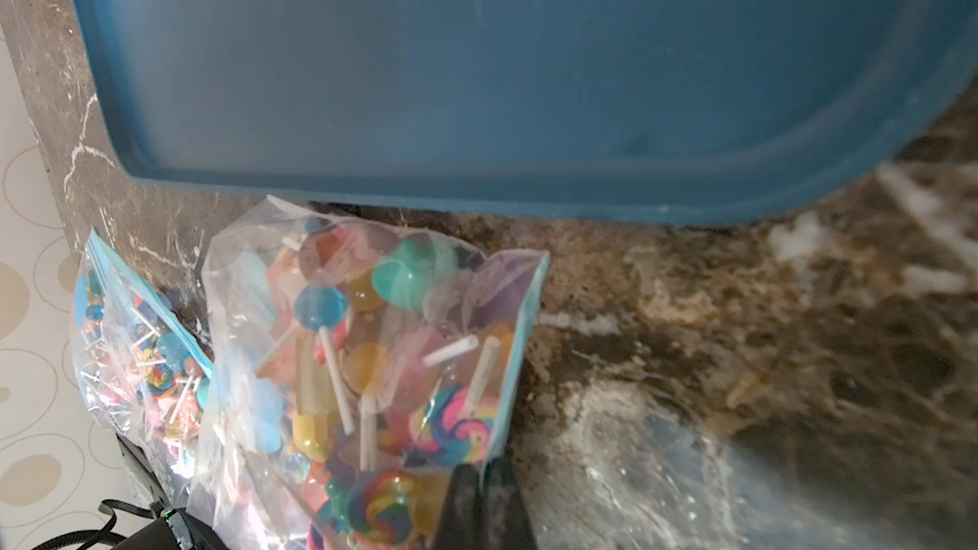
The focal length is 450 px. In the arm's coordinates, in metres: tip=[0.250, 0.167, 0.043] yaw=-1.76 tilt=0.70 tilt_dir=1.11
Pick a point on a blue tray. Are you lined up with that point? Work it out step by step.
Blue tray: at (658, 22)
Spot straight below the gripper: (566, 400)
Offset right in the image ≈ 0.016 m
Offset up in the image ≈ 0.086 m
Image right, in the arm's axes = (cos(yaw), sin(yaw)) = (cos(-1.76), sin(-1.76)) = (-0.188, -0.982)
Image up, in the arm's axes = (-sin(yaw), cos(yaw)) = (0.982, -0.188)
Move = offset right × image right + offset up × image up = 0.016 × (-0.188, -0.982) + 0.086 × (0.982, -0.188) = (0.081, -0.032) m
Target = tip + move = (0.250, 0.167) + (0.081, -0.032) = (0.331, 0.135) m
Length of the move = √(0.081² + (-0.032)²) = 0.087 m
Lined up (within 0.02 m)? 0.087 ≥ 0.02, so no
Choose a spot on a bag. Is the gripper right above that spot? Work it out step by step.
Bag: at (370, 326)
Spot straight below the gripper: (566, 400)
Offset right in the image ≈ -0.050 m
Offset up in the image ≈ 0.014 m
Image right, in the arm's axes = (cos(yaw), sin(yaw)) = (cos(-1.76), sin(-1.76)) = (-0.188, -0.982)
Image up, in the arm's axes = (-sin(yaw), cos(yaw)) = (0.982, -0.188)
Move = offset right × image right + offset up × image up = -0.050 × (-0.188, -0.982) + 0.014 × (0.982, -0.188) = (0.023, 0.046) m
Target = tip + move = (0.250, 0.167) + (0.023, 0.046) = (0.273, 0.213) m
Length of the move = √(0.023² + 0.046²) = 0.051 m
Lined up (within 0.02 m)? 0.051 ≥ 0.02, so no
